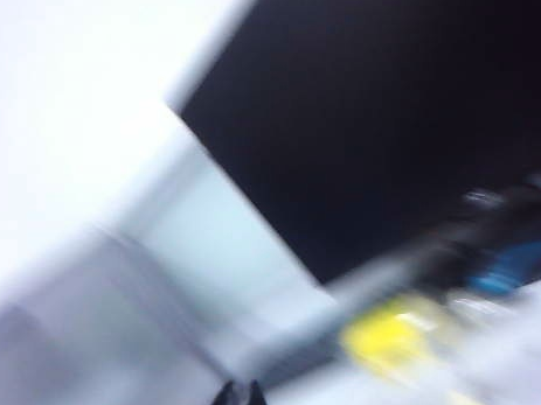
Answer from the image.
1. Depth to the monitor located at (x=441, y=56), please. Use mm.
475 millimeters
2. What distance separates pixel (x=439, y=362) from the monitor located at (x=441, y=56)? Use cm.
28.9 centimeters
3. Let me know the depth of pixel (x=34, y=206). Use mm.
962 millimeters
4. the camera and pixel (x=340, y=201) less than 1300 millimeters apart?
yes
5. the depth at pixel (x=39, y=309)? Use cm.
95.9 centimeters
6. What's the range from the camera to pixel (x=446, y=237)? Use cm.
66.3 centimeters
